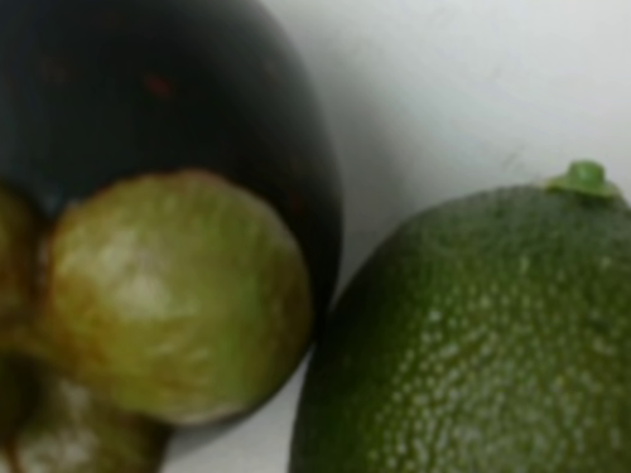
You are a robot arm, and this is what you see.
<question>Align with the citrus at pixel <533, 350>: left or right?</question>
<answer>For the citrus at pixel <533, 350>, it's right.</answer>
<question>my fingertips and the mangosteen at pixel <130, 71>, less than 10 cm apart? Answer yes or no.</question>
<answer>Yes</answer>
